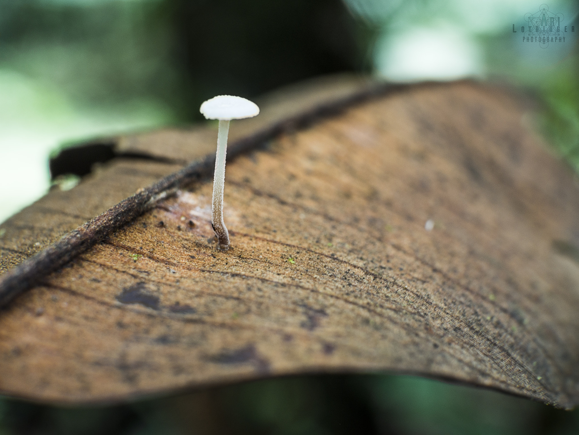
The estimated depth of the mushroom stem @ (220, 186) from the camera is 0.043 m.
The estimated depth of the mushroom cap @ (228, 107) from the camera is 0.042 m.
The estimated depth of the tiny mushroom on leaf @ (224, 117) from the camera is 0.041 m.
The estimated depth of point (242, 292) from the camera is 0.036 m.
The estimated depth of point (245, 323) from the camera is 0.033 m.
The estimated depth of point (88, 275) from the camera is 0.037 m.
